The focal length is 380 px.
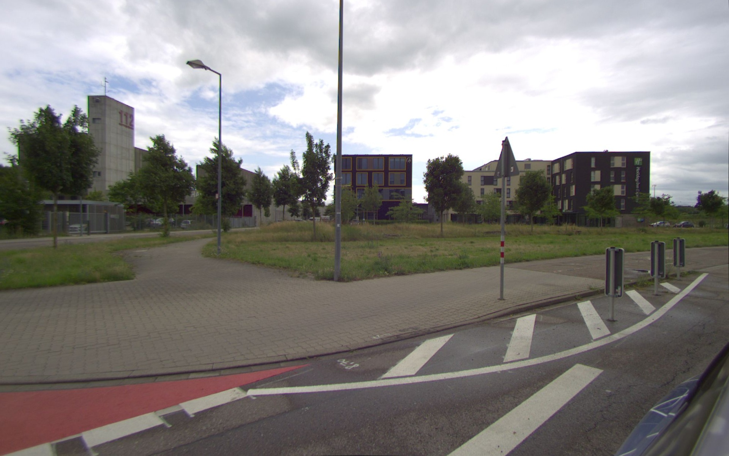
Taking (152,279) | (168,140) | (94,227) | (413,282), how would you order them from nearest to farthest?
(413,282), (152,279), (168,140), (94,227)

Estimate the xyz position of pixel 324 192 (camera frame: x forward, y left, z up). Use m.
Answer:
(25.41, 2.39, 1.99)

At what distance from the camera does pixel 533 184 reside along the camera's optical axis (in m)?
37.5

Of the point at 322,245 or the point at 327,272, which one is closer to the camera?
the point at 327,272

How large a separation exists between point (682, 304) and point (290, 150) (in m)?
21.5

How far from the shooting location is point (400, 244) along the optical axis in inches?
866

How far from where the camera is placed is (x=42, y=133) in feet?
51.1

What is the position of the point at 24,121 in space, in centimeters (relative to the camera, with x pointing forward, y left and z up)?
(1626, 1447, 424)

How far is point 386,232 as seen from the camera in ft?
104

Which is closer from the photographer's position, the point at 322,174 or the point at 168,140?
the point at 322,174

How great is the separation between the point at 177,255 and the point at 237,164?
25157mm

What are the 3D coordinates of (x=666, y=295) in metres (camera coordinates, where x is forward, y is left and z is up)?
(7.76, -6.31, -1.43)

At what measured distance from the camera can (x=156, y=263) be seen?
12.7 metres

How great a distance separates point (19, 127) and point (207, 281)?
14.1 m

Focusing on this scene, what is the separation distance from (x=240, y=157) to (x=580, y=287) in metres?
36.3

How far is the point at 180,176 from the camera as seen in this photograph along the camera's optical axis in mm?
26974

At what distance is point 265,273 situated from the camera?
1028cm

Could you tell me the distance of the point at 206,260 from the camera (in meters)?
13.5

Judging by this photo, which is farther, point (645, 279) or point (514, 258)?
point (514, 258)

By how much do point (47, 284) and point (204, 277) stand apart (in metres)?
3.36

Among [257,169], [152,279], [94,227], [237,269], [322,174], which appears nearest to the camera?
[152,279]

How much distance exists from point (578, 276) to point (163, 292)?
9.94 meters

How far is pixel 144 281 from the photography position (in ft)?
29.9
